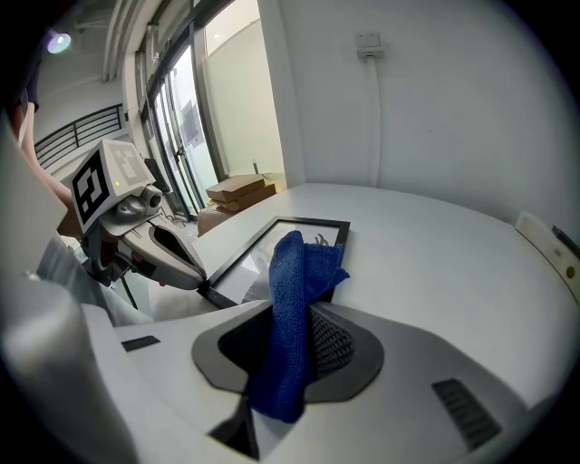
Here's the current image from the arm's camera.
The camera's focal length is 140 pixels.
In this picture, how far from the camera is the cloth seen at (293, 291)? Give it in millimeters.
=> 93
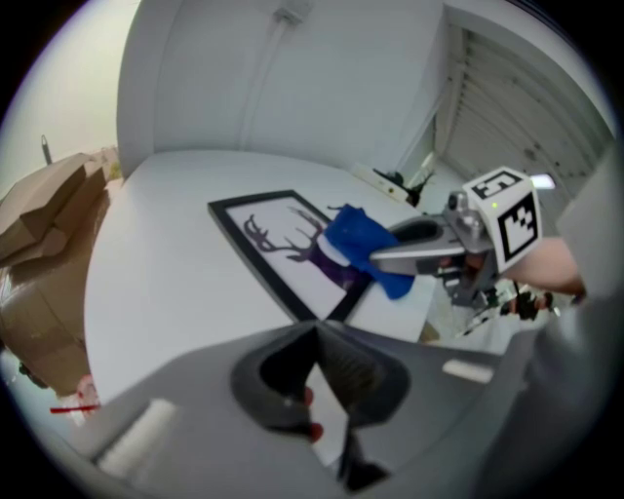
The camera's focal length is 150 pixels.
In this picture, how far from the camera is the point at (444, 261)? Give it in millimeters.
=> 117
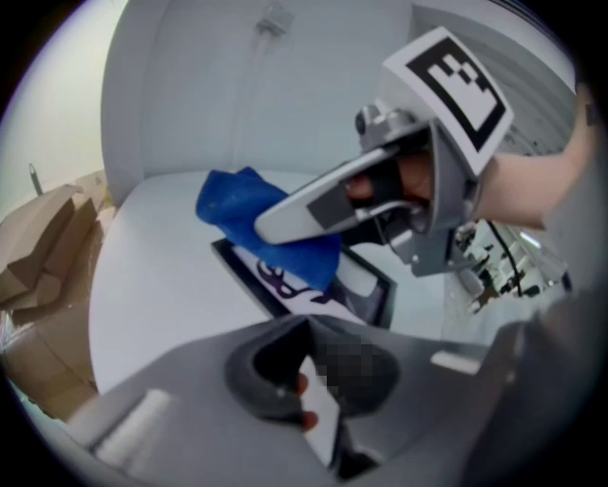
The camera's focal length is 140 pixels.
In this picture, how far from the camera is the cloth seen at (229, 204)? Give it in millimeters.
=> 116
